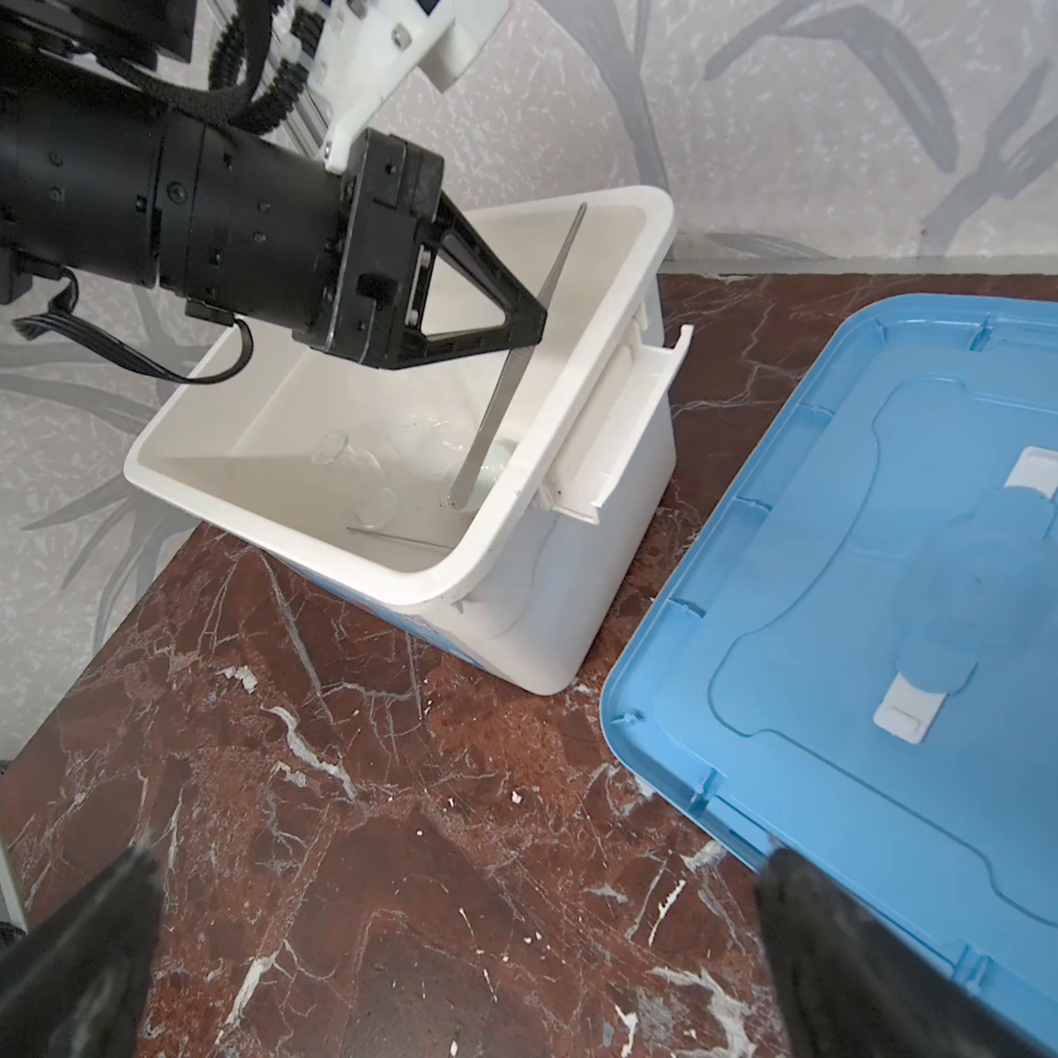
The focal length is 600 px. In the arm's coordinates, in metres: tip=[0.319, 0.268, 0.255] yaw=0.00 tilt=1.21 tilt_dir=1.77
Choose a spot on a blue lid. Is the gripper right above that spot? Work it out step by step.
Blue lid: pixel (1010, 538)
Spot straight below the gripper: (701, 993)
Gap right in the picture ≈ 0.193 m
Gap up in the picture ≈ 0.163 m
Picture right, in the arm's axes = (cos(yaw), sin(yaw)) = (cos(0.00), sin(0.00)) = (1.000, 0.000)
Picture up, in the arm's axes = (-sin(yaw), cos(yaw)) = (0.000, 1.000)
Move = gap right × picture right + gap up × picture up = 0.193 × (1.000, 0.000) + 0.163 × (0.000, 1.000) = (0.193, 0.163) m
Goal = tip + move = (0.319, 0.268) + (0.193, 0.163) = (0.512, 0.431) m
Distance to move = √(0.193² + 0.163²) = 0.253 m
Lined up (within 0.02 m)? 0.253 ≥ 0.02, so no
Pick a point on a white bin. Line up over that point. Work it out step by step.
White bin: pixel (504, 592)
Spot straight below the gripper: (701, 993)
Gap right in the picture ≈ -0.029 m
Gap up in the picture ≈ 0.131 m
Picture right, in the arm's axes = (cos(yaw), sin(yaw)) = (cos(0.00), sin(0.00)) = (1.000, 0.000)
Picture up, in the arm's axes = (-sin(yaw), cos(yaw)) = (0.000, 1.000)
Move = gap right × picture right + gap up × picture up = -0.029 × (1.000, 0.000) + 0.131 × (0.000, 1.000) = (-0.029, 0.131) m
Goal = tip + move = (0.319, 0.268) + (-0.029, 0.131) = (0.290, 0.399) m
Distance to move = √((-0.029)² + 0.131²) = 0.134 m
Lined up before the move (within 0.02 m)? 0.134 ≥ 0.02, so no
